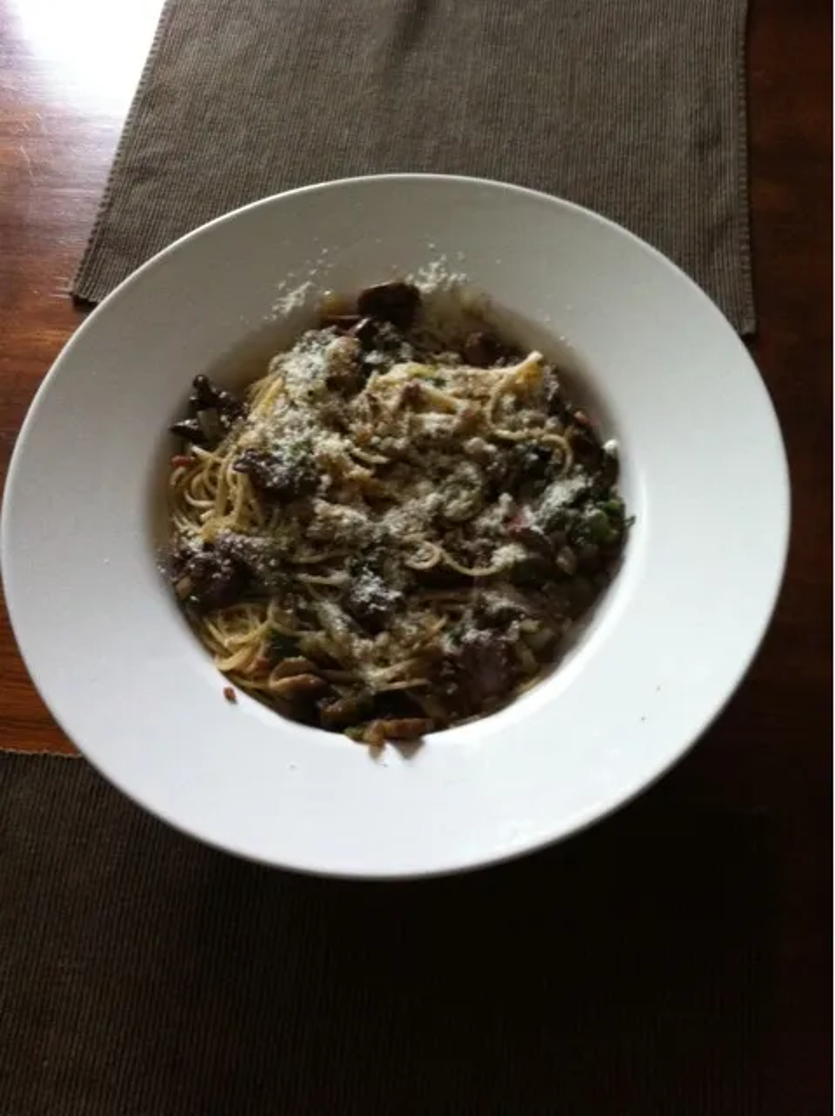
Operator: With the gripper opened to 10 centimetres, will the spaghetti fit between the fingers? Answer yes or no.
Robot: no
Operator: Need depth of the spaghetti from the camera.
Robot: 58.3 centimetres
